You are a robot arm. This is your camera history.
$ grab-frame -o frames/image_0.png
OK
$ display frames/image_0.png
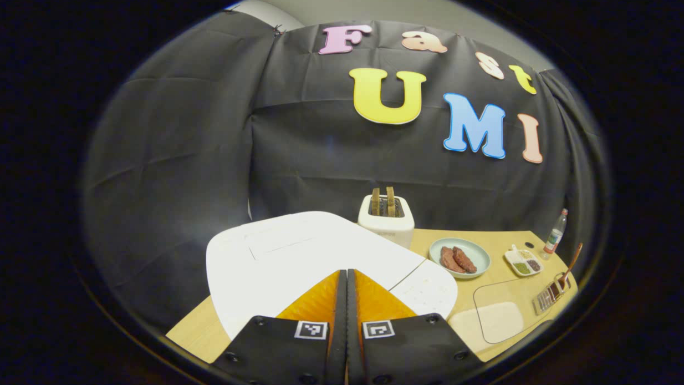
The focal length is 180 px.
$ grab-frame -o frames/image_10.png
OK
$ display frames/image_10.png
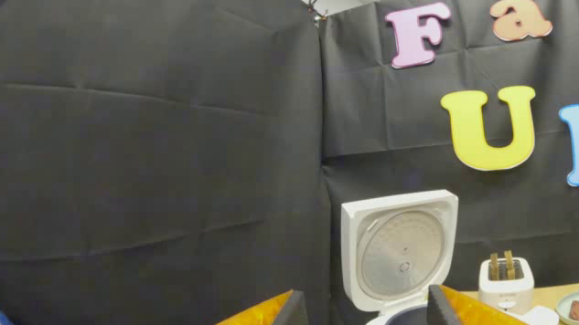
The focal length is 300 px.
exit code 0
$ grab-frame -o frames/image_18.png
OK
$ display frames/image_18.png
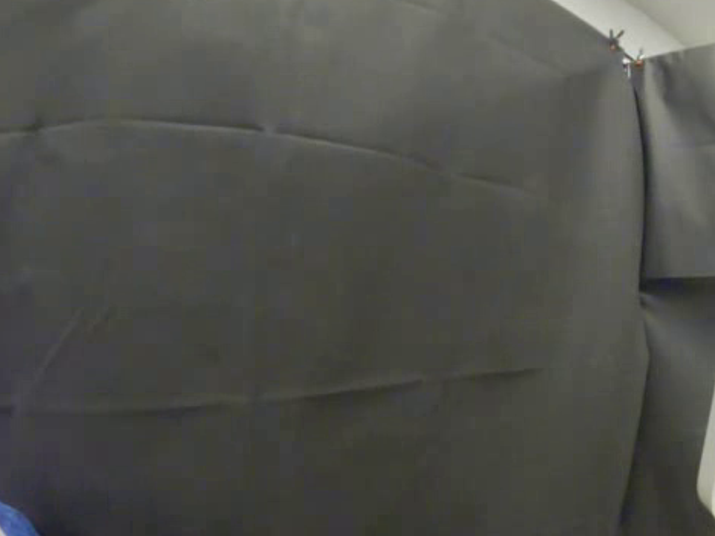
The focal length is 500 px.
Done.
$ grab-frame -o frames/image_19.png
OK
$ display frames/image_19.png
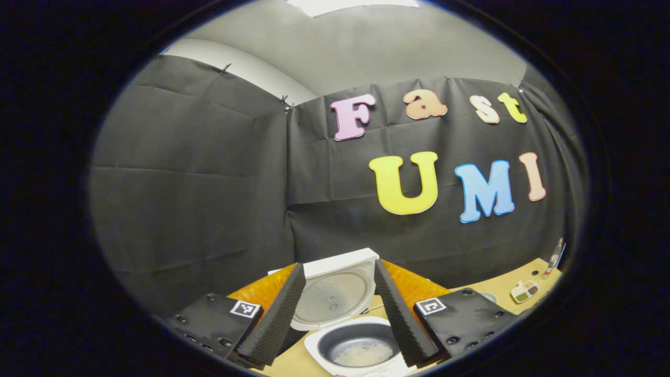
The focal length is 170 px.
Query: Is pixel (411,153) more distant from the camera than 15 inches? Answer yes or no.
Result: Yes
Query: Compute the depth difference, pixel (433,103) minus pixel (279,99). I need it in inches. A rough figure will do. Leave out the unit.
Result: -19
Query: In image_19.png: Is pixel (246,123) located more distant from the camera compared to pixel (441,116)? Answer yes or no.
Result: Yes
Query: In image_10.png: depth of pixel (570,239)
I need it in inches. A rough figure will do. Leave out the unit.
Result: 25
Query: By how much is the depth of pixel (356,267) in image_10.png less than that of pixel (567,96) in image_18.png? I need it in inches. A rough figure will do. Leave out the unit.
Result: 26
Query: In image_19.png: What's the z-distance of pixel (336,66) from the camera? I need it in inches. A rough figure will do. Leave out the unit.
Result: 77
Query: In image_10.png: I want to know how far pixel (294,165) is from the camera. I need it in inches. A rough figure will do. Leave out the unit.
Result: 47
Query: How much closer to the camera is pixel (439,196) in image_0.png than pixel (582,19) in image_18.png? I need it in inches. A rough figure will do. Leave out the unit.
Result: 23
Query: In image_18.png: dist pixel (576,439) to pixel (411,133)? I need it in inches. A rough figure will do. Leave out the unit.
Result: 33
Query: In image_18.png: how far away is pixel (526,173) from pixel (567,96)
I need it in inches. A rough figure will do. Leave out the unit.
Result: 14
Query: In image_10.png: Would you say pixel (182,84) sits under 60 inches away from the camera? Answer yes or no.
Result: Yes
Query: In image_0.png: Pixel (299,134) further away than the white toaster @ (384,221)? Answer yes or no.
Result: Yes
